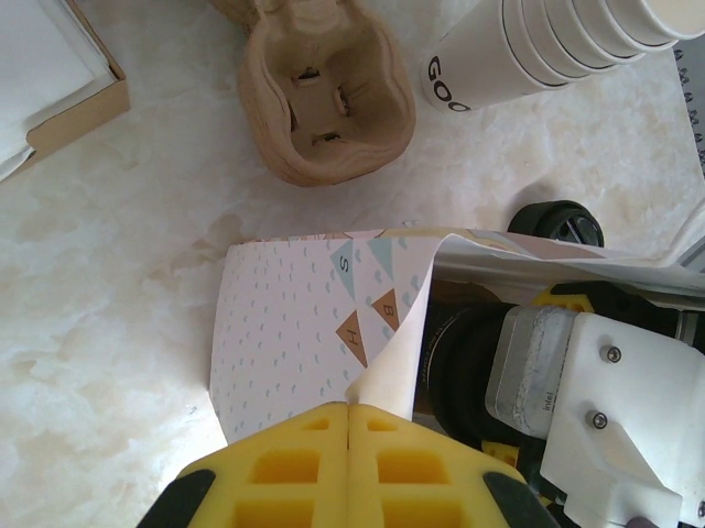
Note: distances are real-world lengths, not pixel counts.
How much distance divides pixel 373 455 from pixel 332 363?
2.31 inches

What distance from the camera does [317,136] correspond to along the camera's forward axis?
1.000ft

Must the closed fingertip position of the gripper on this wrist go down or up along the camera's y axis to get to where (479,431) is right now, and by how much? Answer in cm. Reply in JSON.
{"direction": "down", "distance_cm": 5.4}

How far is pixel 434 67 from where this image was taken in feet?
1.168

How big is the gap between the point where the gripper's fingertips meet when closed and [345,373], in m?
0.025

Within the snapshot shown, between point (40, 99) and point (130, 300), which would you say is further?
point (130, 300)

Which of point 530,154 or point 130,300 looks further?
point 530,154

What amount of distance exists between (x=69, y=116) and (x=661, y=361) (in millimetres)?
298

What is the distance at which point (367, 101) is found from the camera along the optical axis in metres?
0.301

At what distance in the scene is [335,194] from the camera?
0.353 metres

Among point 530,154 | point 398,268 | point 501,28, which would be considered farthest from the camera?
point 530,154

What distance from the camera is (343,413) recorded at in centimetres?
8.5

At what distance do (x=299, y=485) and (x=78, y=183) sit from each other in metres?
0.288

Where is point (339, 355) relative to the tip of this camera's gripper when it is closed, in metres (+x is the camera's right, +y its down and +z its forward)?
(-0.002, -0.009, 0.030)

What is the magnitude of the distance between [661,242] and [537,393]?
526 mm

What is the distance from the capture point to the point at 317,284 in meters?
0.149

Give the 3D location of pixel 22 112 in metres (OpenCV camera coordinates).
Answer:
(-0.170, -0.082, 0.226)

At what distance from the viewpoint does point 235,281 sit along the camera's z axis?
0.270 meters

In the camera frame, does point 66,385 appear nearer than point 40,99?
No

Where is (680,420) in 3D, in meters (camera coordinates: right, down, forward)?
(0.103, 0.047, 0.132)

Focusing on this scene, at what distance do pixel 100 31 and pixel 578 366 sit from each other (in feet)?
1.088

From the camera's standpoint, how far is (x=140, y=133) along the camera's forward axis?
293 millimetres

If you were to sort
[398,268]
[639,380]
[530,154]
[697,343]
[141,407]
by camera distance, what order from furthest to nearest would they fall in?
[530,154]
[141,407]
[697,343]
[639,380]
[398,268]

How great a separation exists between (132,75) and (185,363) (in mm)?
202

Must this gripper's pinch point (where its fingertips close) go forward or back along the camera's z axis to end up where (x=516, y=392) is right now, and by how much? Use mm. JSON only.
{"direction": "forward", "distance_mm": 42}

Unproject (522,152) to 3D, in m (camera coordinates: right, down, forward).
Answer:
(0.178, -0.116, 0.433)

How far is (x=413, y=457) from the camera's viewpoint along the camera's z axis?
0.235ft
